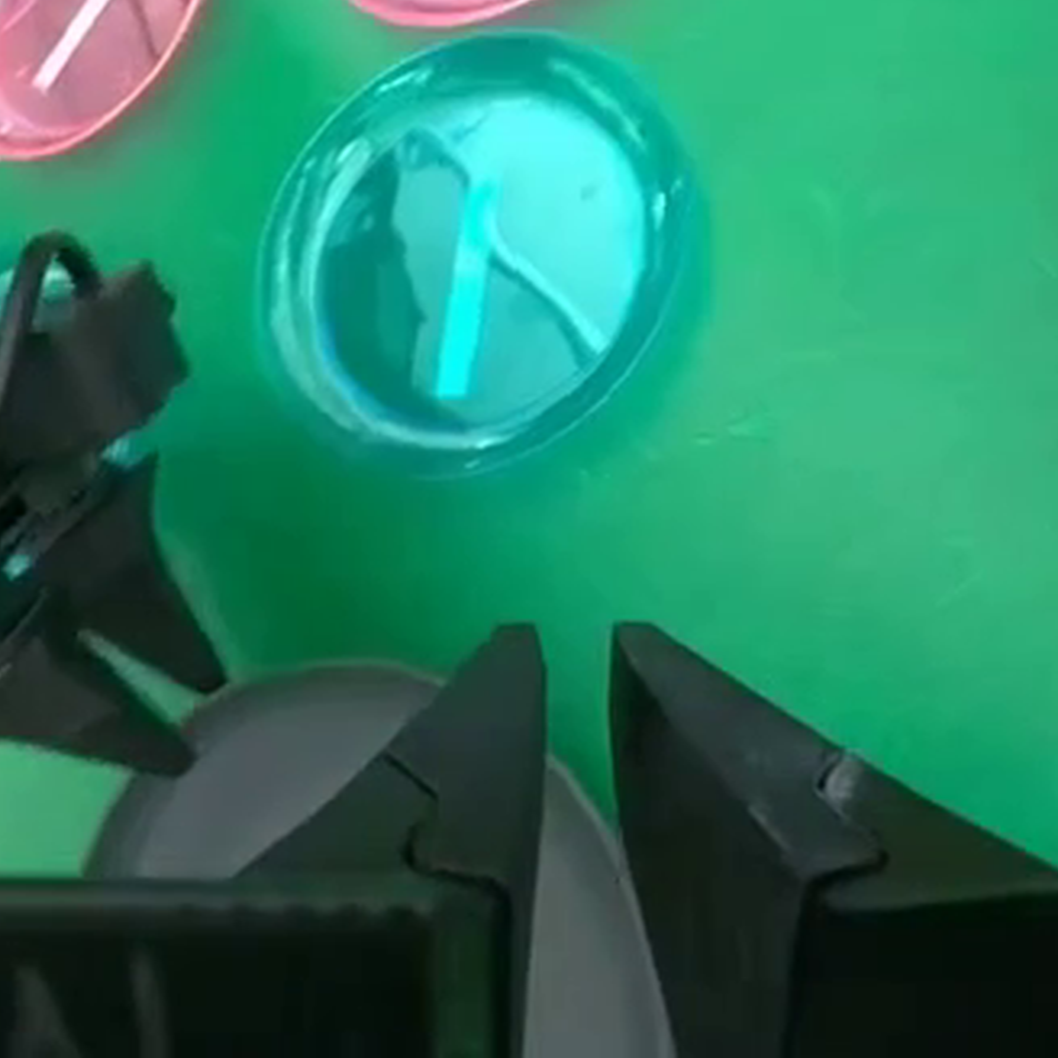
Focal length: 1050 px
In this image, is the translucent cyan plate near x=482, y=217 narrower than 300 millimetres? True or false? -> true
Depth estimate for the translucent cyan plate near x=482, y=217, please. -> It's about 0.358 metres away.
